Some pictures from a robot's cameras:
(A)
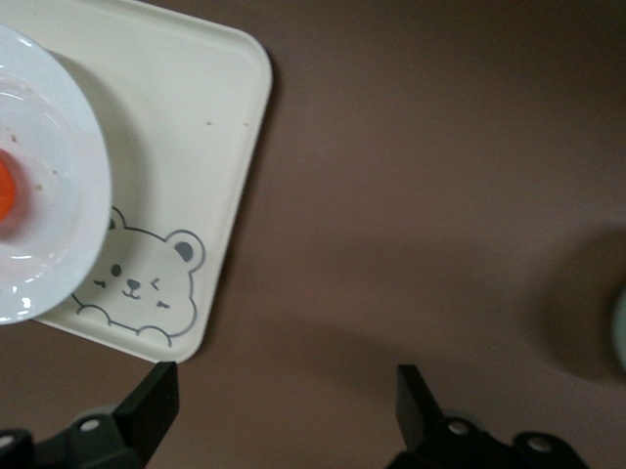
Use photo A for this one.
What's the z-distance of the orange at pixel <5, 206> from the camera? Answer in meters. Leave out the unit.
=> 0.305
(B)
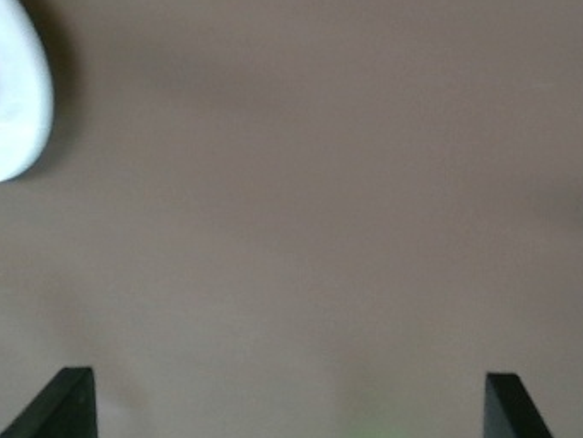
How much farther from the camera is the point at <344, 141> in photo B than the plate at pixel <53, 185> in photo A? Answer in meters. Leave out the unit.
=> 0.195
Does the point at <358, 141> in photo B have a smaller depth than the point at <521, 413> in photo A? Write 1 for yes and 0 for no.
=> 0
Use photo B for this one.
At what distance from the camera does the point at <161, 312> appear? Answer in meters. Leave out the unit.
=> 0.657
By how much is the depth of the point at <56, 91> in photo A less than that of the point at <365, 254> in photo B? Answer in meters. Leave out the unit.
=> 0.251
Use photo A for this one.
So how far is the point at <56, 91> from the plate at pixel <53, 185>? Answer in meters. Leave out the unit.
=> 0.074
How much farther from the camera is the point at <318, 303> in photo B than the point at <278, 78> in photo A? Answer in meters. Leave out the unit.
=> 0.306
